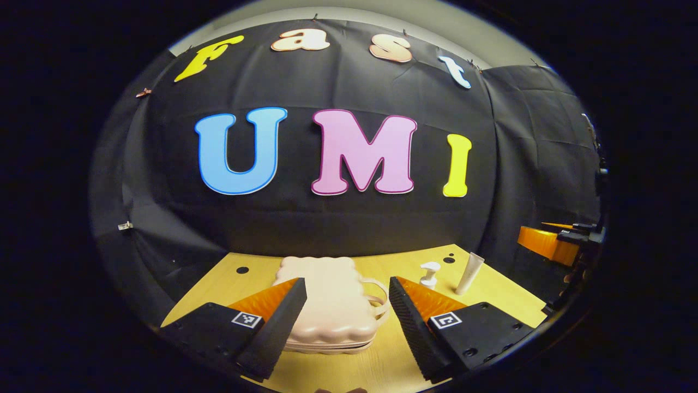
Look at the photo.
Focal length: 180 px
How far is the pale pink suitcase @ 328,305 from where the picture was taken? ~0.277m
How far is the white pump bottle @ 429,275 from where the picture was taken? ~0.358m
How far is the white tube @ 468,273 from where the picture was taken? ~0.396m
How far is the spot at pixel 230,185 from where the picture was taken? ~0.483m
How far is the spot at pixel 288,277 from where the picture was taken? ~0.362m
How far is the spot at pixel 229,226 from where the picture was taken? ~0.559m
